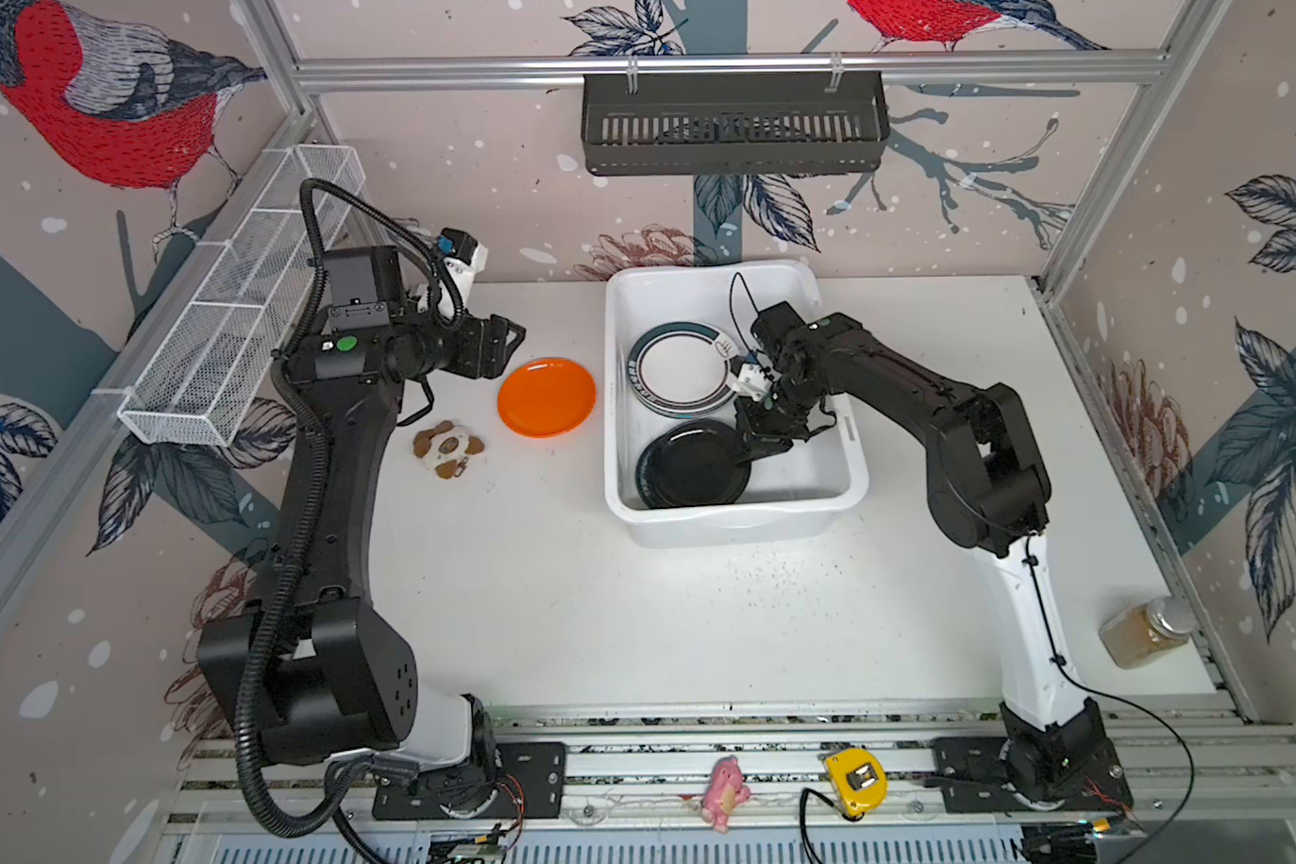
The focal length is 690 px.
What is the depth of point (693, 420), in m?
1.007
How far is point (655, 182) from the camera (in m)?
1.125
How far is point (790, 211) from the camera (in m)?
1.180
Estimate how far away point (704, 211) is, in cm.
116.9
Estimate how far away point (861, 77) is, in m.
0.922
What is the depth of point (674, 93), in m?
0.960
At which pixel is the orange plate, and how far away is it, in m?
(550, 399), 1.057 m
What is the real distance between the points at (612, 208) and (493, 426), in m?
0.411
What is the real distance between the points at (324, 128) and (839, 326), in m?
0.798
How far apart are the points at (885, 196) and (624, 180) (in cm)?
43.7
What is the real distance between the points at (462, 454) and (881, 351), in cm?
61.7
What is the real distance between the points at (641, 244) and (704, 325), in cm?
20.0
